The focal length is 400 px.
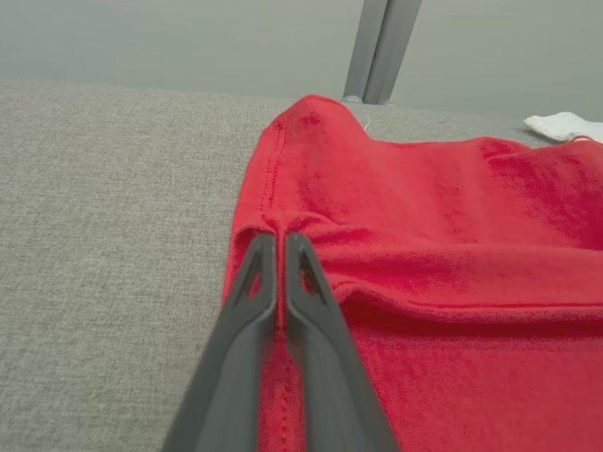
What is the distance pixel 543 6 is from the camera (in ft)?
1.785

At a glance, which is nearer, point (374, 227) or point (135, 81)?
point (374, 227)

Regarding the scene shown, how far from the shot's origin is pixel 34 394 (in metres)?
0.113

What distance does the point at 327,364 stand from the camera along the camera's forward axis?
6.9cm

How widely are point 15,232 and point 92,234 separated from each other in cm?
3.3

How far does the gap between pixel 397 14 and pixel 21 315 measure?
0.560m

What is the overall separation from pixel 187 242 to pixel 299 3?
45.1 centimetres

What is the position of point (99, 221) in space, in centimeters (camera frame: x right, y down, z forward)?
(-8.9, -0.2, 16.7)

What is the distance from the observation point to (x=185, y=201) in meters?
0.185

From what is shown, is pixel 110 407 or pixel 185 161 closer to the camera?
pixel 110 407

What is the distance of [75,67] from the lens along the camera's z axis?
516 mm

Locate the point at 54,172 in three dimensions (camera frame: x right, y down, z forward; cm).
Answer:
(-12.5, -2.7, 18.8)

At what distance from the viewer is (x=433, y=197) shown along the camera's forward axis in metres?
0.206

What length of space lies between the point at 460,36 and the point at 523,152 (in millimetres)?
405

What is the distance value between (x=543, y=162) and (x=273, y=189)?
0.509 ft

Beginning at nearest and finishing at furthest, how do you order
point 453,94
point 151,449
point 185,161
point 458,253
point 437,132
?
point 151,449 → point 458,253 → point 185,161 → point 437,132 → point 453,94

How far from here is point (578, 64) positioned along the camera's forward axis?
60.6 cm

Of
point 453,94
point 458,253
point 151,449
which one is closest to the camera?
point 151,449

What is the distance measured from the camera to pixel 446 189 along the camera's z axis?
0.697 ft

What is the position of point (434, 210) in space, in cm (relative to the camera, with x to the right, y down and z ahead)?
(6.6, -0.8, 19.9)

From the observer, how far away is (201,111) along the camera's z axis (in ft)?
0.840

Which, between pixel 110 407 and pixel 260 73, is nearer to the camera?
pixel 110 407

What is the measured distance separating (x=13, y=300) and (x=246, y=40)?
48.3 cm
